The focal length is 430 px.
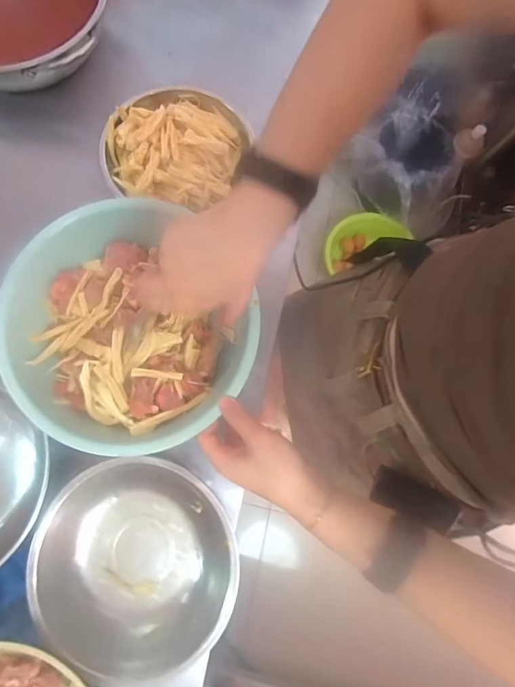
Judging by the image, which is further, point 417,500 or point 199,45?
point 199,45

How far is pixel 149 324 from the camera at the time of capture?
1.527ft

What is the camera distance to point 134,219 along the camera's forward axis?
47.4cm

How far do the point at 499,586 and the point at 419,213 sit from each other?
3.667 feet

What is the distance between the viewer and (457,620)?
0.338 m

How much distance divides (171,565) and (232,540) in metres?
0.096

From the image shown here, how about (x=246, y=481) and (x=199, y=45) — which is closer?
(x=246, y=481)

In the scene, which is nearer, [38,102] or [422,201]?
[38,102]

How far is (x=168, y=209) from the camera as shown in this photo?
0.470 m

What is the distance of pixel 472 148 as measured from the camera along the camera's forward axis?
4.192ft

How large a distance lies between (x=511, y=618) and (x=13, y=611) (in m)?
0.439

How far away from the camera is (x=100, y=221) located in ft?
1.514

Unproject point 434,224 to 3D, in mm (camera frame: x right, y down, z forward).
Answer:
(497, -343, 1281)

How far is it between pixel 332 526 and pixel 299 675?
1034 mm

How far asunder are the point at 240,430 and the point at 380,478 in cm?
13.9

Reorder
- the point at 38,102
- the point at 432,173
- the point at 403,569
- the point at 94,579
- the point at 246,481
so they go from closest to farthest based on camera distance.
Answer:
1. the point at 403,569
2. the point at 246,481
3. the point at 94,579
4. the point at 38,102
5. the point at 432,173

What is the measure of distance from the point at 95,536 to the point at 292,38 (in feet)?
2.446

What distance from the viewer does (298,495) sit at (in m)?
0.379

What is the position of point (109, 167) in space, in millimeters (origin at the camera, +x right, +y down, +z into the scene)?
(-192, -228, 528)

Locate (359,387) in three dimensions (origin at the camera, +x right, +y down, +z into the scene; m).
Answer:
(0.104, 0.045, 0.473)

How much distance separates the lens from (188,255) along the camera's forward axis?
343 millimetres

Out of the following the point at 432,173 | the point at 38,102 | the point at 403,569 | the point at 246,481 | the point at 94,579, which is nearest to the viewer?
the point at 403,569

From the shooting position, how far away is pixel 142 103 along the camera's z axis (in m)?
0.537
